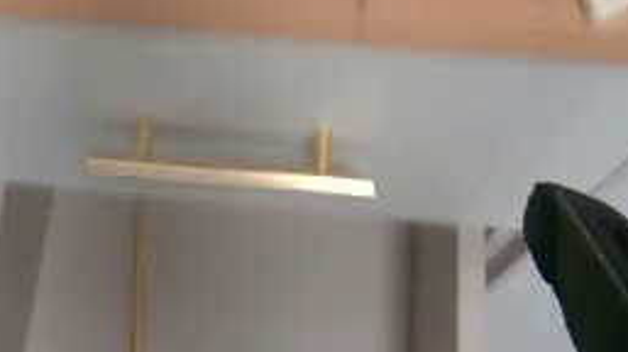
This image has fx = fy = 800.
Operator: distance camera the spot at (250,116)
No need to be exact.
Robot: 36 centimetres.
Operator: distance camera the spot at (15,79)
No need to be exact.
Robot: 34 centimetres.
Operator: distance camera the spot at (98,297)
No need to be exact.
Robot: 65 centimetres.
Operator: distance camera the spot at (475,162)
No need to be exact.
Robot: 39 centimetres.
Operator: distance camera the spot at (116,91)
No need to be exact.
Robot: 34 centimetres.
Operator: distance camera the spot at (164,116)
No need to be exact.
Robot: 36 centimetres.
